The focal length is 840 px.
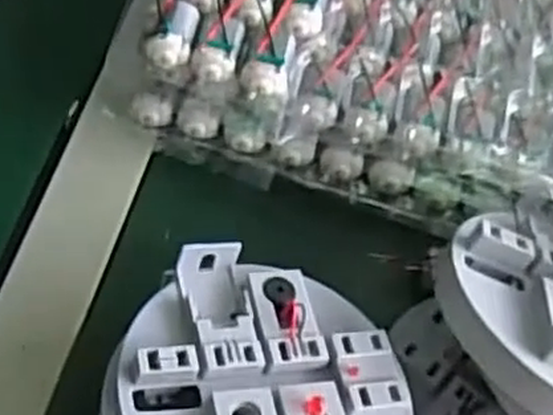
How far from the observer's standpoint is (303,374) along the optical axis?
0.299 metres

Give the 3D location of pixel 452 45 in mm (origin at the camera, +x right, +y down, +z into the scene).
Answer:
(79, -75, 413)

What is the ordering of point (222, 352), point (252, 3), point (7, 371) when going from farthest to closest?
1. point (252, 3)
2. point (7, 371)
3. point (222, 352)

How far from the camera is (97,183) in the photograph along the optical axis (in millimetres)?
383

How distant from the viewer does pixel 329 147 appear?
15.23 inches

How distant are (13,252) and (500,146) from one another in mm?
215

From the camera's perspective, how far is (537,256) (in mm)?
330

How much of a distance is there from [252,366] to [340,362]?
0.032m

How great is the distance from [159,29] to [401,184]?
127 millimetres

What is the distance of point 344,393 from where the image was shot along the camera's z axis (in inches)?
11.71

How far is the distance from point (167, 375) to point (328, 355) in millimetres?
59

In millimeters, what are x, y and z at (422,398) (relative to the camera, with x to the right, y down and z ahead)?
(55, 75, 342)

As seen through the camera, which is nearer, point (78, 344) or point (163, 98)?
point (78, 344)

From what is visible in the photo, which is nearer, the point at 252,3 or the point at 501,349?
the point at 501,349

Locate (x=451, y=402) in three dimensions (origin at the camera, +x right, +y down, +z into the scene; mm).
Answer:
(66, 76, 340)

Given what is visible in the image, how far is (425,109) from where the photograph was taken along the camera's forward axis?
0.381 metres

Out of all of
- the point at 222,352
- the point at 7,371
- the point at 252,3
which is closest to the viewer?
the point at 222,352

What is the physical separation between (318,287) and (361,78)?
107 millimetres

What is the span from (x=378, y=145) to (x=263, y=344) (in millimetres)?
124

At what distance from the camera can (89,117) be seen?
1.317 ft

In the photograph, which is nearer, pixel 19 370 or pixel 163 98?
pixel 19 370

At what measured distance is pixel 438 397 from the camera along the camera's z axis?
0.342 metres

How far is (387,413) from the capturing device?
11.72 inches
